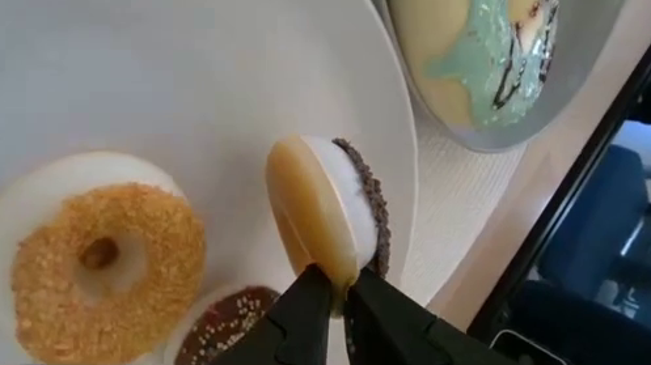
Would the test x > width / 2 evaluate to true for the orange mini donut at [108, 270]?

No

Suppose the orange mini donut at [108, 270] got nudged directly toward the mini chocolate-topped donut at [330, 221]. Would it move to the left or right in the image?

Right

